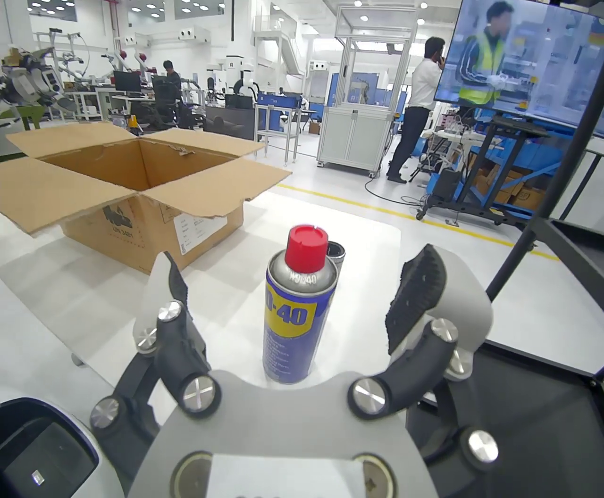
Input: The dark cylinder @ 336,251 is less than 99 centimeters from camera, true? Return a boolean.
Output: True
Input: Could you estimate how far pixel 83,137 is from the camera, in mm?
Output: 478 millimeters
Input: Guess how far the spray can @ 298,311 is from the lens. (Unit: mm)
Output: 188 millimeters
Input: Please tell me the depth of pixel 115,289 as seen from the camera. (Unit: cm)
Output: 35.6 centimeters
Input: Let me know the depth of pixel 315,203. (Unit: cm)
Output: 239.5 centimeters
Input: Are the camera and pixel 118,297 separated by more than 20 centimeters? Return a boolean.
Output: True
